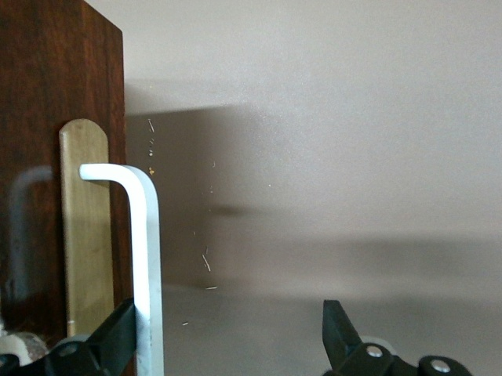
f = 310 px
* **the white handle offset from fingertips:** 40 mm left, 67 mm up, 24 mm back
